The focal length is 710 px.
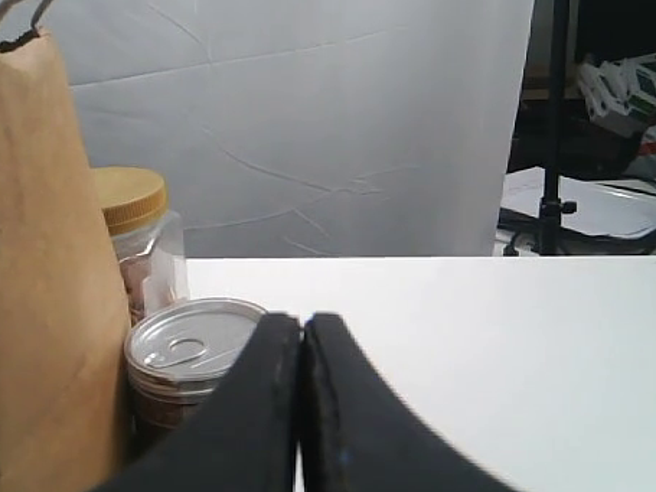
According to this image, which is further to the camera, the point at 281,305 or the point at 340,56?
the point at 340,56

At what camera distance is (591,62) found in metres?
3.652

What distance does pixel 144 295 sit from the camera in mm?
448

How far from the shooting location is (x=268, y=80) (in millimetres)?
1020

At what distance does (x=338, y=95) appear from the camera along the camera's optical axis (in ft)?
3.392

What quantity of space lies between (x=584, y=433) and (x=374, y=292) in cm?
23.2

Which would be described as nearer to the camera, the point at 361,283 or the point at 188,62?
the point at 361,283

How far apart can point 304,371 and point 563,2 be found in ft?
3.357

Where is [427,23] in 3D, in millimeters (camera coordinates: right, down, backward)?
(140, -313, -993)

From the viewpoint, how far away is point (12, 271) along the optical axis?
0.763 feet

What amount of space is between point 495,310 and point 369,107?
50.3cm

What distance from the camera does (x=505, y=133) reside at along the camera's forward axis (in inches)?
39.49

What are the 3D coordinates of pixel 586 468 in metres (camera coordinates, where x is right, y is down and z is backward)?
(0.152, 0.131, -0.442)

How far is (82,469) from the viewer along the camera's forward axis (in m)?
0.301

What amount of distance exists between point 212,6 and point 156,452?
0.981m

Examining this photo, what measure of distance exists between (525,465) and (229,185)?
72.9cm

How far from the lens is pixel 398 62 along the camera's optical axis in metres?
1.015

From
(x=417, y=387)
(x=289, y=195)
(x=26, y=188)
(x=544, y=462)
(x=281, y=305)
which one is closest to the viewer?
(x=26, y=188)

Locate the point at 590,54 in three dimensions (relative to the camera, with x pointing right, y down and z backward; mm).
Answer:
(1383, -1016, -3801)

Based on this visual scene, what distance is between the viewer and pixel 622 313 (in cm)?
60.7

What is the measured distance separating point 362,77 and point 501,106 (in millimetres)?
199

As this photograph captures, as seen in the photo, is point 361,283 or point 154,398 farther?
point 361,283

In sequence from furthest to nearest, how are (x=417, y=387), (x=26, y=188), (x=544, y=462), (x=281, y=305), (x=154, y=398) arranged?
(x=281, y=305) > (x=417, y=387) > (x=544, y=462) > (x=154, y=398) > (x=26, y=188)
